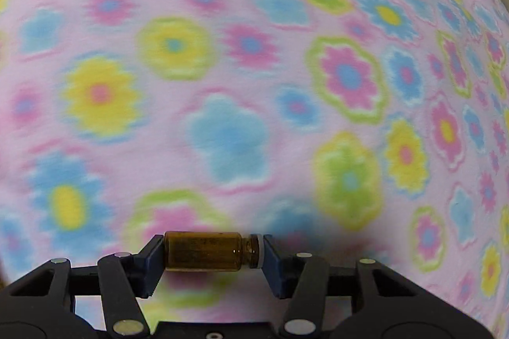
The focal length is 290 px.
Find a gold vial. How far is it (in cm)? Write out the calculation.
Pixel: (190, 251)
Endpoints: (211, 232), (211, 271)
Span in the image = 271 − 232 = 39 px
Actual span ≈ 2.0 cm
Depth = focal length × actual span / span in the image = 290 × 2.0 / 39 = 14.9 cm
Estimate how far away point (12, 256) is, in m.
0.175
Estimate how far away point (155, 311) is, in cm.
17.9
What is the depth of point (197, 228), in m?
0.185
